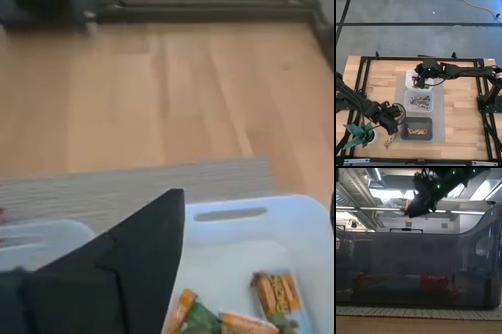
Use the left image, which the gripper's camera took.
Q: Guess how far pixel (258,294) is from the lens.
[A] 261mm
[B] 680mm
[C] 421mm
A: [A] 261mm
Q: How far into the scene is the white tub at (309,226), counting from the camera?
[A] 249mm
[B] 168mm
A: [A] 249mm
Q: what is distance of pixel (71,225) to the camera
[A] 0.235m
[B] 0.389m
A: [A] 0.235m
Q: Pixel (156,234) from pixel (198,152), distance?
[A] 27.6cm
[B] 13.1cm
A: [A] 27.6cm
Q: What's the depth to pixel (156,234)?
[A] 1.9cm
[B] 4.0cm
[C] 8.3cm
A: [C] 8.3cm
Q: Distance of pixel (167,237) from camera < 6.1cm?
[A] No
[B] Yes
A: [A] No
